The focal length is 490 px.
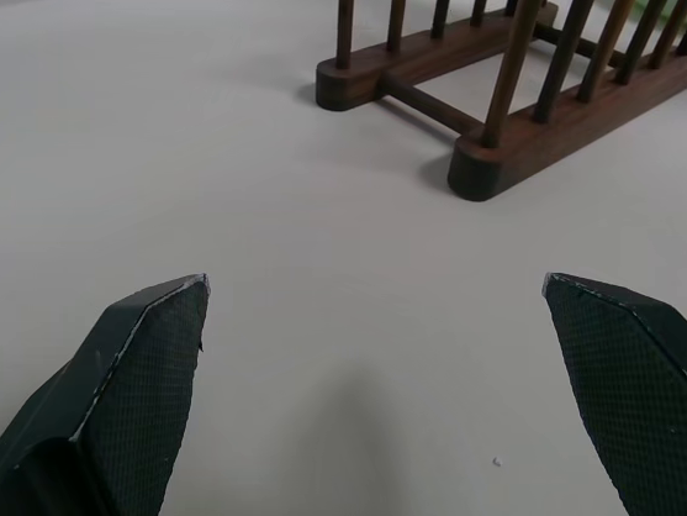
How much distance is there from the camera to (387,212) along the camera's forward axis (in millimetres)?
201

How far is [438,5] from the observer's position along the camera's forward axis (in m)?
0.28

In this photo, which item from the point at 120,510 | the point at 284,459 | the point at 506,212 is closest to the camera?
the point at 120,510

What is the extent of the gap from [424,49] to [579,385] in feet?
0.79

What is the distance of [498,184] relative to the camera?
8.22 inches

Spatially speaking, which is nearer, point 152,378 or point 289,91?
point 152,378

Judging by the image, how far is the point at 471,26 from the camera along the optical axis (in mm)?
315

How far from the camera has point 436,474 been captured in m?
0.12

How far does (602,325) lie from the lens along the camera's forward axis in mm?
84

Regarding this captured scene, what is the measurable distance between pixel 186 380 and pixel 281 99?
208 millimetres

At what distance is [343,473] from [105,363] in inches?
3.02

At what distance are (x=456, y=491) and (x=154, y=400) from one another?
0.265 feet

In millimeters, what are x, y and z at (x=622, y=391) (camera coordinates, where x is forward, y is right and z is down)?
(78, 44, 21)

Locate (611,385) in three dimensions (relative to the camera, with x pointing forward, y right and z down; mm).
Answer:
(81, 44, 21)

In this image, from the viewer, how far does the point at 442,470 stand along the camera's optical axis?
124 mm

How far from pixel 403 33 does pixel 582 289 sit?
30.2 centimetres

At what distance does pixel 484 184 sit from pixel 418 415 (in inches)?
4.28

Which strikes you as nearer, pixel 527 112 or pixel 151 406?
pixel 151 406

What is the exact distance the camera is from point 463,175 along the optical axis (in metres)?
0.21

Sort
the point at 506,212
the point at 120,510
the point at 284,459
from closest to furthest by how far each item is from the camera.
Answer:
1. the point at 120,510
2. the point at 284,459
3. the point at 506,212

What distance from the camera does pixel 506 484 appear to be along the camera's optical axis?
0.393ft

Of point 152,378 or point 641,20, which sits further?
point 641,20

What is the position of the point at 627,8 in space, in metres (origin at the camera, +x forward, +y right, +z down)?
(0.209, 0.123, -0.108)
